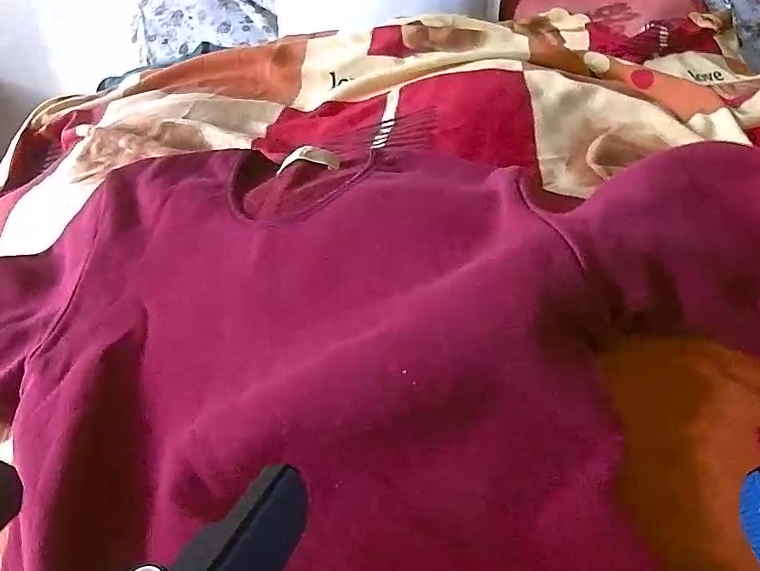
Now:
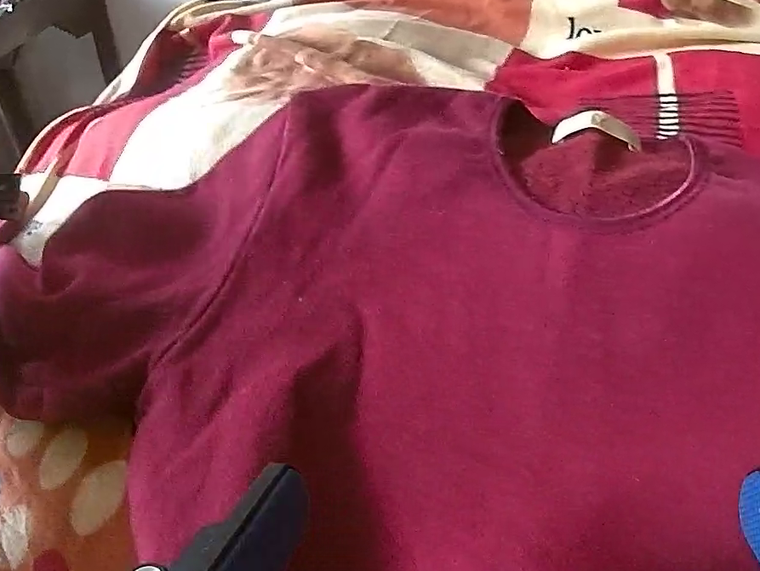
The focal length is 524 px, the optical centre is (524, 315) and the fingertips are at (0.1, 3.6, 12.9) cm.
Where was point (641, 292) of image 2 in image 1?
[295, 258]
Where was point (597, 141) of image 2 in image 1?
[300, 167]
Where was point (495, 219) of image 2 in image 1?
[221, 232]
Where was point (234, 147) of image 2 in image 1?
[73, 216]
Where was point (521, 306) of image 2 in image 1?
[233, 283]
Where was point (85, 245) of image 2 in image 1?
out of view
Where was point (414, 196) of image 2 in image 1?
[177, 227]
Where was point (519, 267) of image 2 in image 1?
[233, 259]
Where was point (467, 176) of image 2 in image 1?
[209, 208]
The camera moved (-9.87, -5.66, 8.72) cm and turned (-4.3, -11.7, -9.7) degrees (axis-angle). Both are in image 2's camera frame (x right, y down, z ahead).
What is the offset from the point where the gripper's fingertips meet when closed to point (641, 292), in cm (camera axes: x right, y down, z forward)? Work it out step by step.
In image 1: (295, 258)
Lens distortion: too large to triangulate
Depth ≈ 18.0 cm
Right of the camera = (x - centre x) × depth / focal length = (641 - 524) × 18.0 / 524 = 4.0 cm
Down from the camera = (y - centre y) × depth / focal length = (292 - 315) × 18.0 / 524 = -0.8 cm
Offset = (right, down, depth) - fingertips = (4.0, -0.8, 18.0) - (0.1, 3.6, 12.9) = (3.9, -4.4, 5.1) cm
Would closing now pinch that exact spot? no
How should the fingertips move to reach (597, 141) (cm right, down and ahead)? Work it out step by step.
In image 1: (300, 167)
Lens distortion: too large to triangulate
Depth ≈ 24.3 cm
Right of the camera ≈ 3.6 cm
Down from the camera ≈ -8.5 cm
Offset = (right, down, depth) - fingertips = (3.6, -8.5, 24.3) - (0.1, 3.6, 12.9) = (3.5, -12.1, 11.4) cm
Would closing now pinch that exact spot? no
